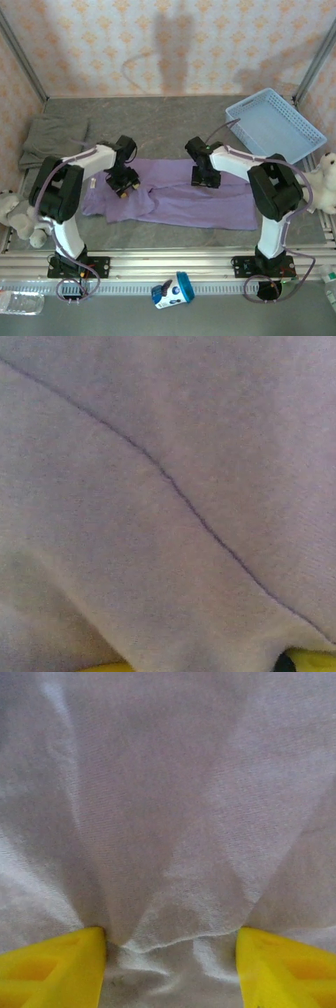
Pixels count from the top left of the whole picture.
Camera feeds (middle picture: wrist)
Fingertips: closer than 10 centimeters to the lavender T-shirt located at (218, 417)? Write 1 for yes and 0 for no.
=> 1
